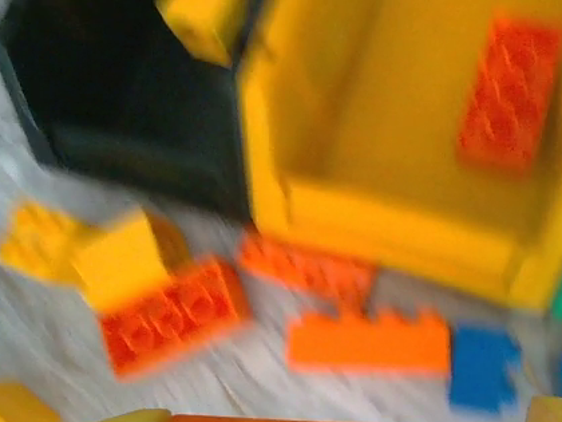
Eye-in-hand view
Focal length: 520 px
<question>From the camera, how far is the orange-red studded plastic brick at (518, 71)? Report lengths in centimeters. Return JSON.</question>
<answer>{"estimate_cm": 21.9}</answer>
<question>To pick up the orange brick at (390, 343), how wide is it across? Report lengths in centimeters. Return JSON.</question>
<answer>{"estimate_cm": 2.0}</answer>
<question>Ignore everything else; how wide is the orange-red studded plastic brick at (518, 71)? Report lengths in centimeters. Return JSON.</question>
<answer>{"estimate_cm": 3.1}</answer>
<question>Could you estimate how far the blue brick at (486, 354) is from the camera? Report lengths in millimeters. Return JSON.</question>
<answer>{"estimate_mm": 192}</answer>
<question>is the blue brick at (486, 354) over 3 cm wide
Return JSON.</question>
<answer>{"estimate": false}</answer>
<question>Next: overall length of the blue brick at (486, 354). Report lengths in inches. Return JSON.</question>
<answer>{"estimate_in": 1.2}</answer>
